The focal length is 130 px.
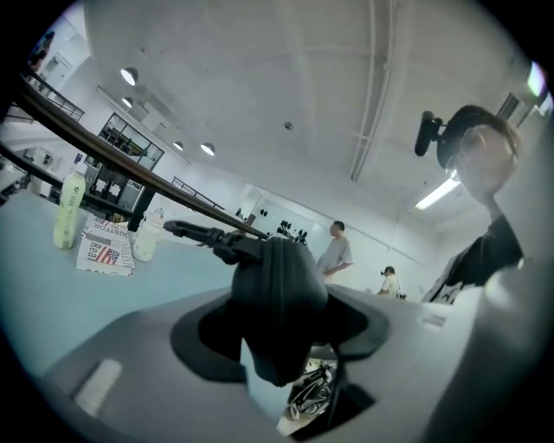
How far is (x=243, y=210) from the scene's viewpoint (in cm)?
555.8

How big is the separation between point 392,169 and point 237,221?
11.019 ft

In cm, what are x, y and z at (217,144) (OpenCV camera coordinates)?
(-285.0, -346.7, 503.8)

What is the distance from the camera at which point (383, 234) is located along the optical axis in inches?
109.12

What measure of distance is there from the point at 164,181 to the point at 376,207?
3.973m

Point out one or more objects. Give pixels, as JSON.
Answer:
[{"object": "case", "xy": [277, 285]}]

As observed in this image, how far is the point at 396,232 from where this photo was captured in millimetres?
2667

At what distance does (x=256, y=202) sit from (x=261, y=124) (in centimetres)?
330.0

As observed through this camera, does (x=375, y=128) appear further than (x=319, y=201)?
No

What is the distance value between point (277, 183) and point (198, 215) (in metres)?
2.400

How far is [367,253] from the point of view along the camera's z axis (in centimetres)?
283.7

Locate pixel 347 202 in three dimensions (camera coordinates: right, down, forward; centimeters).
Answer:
(177.3, -48.0, 324.2)

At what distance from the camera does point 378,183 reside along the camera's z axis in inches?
116.99

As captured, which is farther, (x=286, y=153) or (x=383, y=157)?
(x=286, y=153)

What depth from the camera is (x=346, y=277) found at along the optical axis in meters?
2.867

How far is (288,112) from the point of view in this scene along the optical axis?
2.561 meters

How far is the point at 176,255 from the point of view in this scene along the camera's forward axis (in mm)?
510

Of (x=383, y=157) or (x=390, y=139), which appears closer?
(x=390, y=139)
